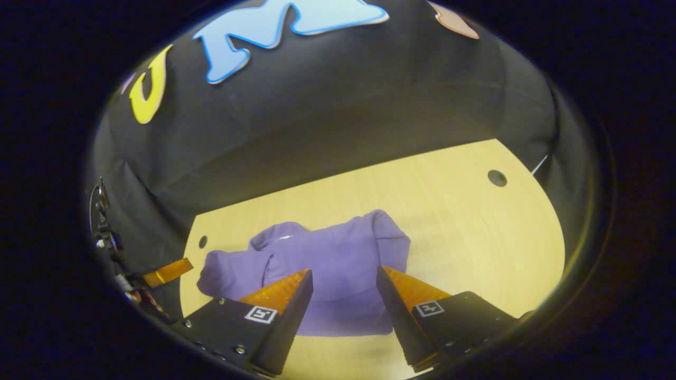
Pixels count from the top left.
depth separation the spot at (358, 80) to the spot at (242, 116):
4 cm
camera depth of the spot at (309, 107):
29 cm
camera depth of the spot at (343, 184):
42 cm
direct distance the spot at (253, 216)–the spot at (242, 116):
30 cm
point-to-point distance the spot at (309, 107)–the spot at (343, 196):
23 cm
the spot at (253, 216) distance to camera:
44 cm
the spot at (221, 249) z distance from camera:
38 cm
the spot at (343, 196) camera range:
39 cm
